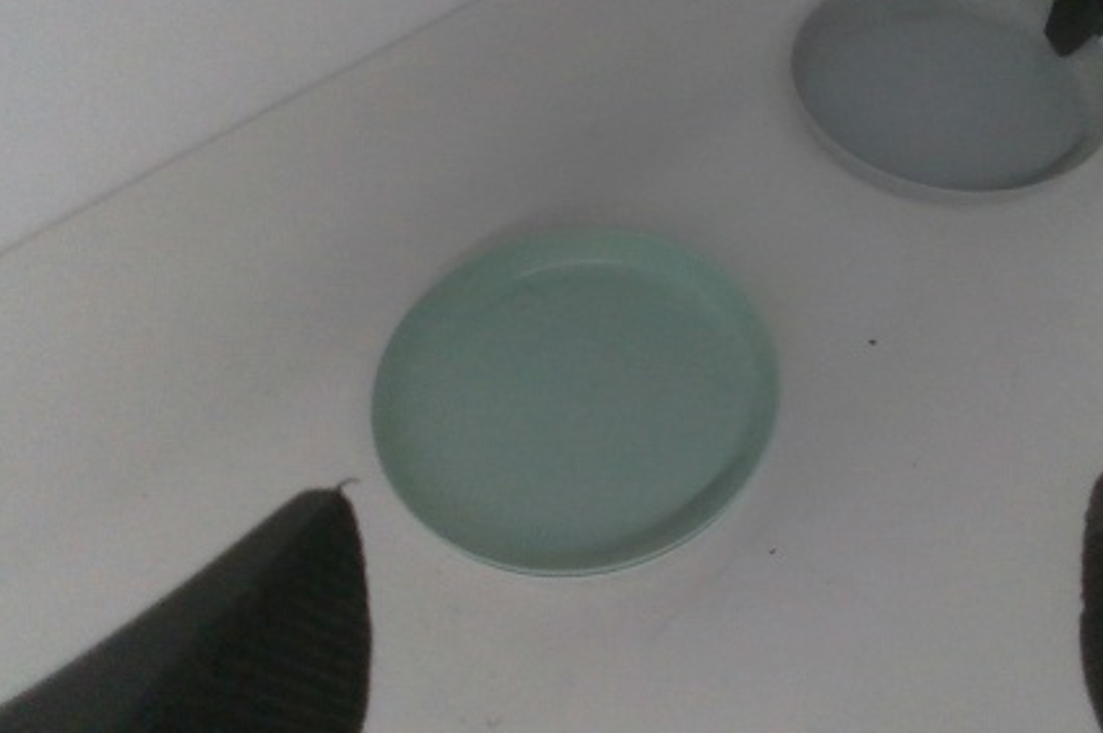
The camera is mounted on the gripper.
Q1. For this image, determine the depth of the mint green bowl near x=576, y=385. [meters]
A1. Maybe 0.578 m.

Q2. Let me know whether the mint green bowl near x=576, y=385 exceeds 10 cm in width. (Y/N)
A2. Y

